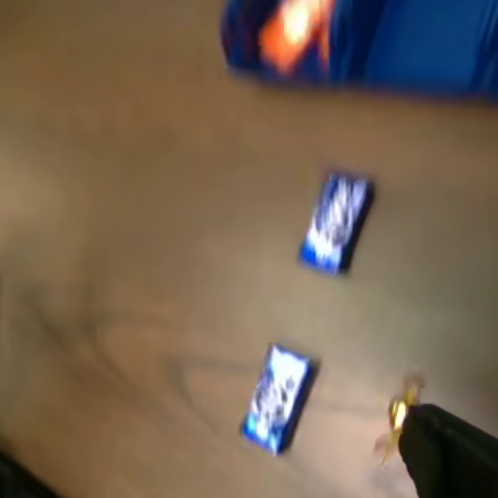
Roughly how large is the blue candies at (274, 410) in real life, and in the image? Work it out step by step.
Actual size ≈ 7.9 cm
Endpoints: (262, 446), (296, 351)
Apparent size = √((296 − 262)² + (446 − 351)²) = 101 px
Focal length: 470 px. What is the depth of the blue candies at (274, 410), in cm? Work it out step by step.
Depth = focal length × actual size / apparent size = 470 × 7.9 / 101 = 36.8 cm
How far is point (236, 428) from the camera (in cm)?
40.1
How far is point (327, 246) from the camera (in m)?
0.37
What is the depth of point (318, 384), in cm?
37.6
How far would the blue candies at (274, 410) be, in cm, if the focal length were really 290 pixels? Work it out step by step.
Depth = focal length × actual size / apparent size = 290 × 7.9 / 101 = 22.7 cm
